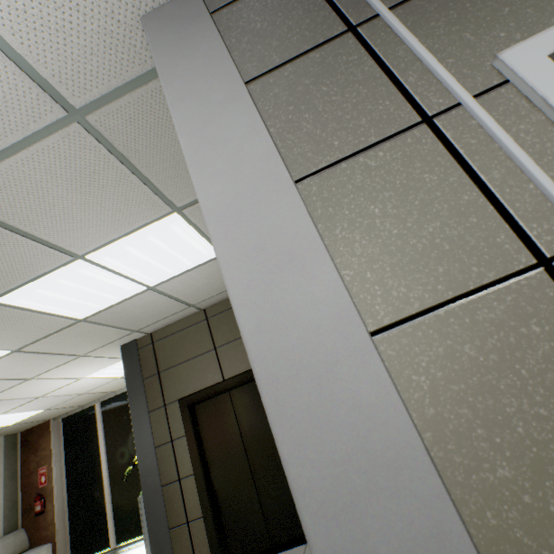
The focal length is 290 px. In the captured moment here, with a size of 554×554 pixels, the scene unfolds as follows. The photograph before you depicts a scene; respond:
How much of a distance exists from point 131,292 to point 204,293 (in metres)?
1.01

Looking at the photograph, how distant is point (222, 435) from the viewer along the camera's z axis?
13.6 feet

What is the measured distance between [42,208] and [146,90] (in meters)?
1.15

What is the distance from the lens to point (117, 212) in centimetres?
230

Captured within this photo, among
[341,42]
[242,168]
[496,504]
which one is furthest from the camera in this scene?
[341,42]

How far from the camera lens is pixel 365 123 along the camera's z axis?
0.89 metres

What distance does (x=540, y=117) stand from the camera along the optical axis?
30.2 inches

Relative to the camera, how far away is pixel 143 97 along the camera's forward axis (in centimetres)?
163

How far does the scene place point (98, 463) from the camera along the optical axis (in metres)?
7.29

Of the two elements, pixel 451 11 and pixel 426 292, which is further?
pixel 451 11

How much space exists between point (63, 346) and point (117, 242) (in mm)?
2529

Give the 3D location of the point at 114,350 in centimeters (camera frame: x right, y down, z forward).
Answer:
(-279, 127, 498)

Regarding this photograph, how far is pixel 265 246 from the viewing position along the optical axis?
2.65 feet

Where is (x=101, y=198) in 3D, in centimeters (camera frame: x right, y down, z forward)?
(-129, -58, 213)

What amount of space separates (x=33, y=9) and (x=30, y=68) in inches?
10.2

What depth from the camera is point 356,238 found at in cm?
78

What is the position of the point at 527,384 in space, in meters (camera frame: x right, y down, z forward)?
(0.52, 0.22, 0.60)

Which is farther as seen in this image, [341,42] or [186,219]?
[186,219]

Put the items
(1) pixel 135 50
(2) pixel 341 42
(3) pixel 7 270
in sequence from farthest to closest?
(3) pixel 7 270 > (1) pixel 135 50 > (2) pixel 341 42

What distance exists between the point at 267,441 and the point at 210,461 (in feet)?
2.91

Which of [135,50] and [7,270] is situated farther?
[7,270]

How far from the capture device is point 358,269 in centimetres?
75

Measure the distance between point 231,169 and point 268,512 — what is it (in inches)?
173
